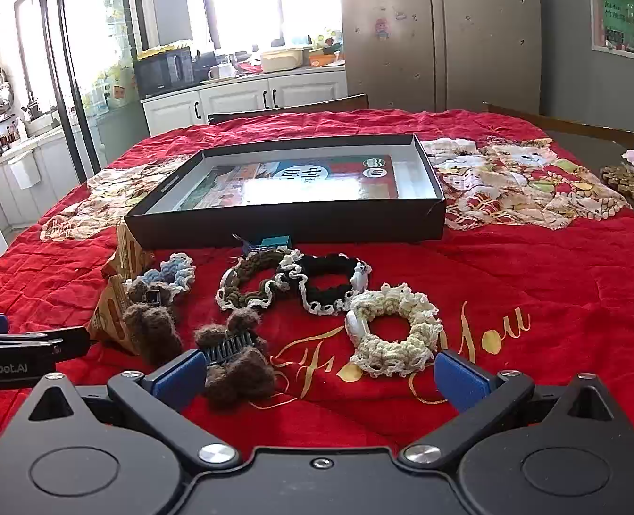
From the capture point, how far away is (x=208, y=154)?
50.8 cm

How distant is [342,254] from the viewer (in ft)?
0.931

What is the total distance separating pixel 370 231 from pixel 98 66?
7.665ft

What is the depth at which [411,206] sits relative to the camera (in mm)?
288

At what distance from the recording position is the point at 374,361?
0.636 feet

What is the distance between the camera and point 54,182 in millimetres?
2202

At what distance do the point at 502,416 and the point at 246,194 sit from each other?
0.394m

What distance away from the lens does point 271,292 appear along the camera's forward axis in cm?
25.2

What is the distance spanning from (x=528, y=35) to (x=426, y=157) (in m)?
1.410

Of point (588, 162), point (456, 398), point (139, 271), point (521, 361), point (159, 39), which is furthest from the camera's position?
point (159, 39)

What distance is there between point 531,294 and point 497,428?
0.683 ft

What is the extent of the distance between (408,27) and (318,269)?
4.702 feet

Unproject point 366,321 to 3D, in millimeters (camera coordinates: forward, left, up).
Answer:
(217, -31, -40)

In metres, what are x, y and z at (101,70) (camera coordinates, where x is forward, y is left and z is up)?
(1.720, 1.392, 1.218)

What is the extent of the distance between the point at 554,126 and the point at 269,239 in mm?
854

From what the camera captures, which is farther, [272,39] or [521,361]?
[272,39]

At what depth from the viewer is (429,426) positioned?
0.163 meters

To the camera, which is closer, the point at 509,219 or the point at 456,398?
the point at 456,398

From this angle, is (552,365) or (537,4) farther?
(537,4)

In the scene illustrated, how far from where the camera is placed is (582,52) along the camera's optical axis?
35.63 inches

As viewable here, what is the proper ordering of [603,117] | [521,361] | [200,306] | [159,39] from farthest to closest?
[159,39], [603,117], [200,306], [521,361]

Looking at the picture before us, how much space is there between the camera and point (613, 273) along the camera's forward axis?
0.233 meters

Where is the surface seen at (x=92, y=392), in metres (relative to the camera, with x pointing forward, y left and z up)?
(0.072, 0.058, -0.034)
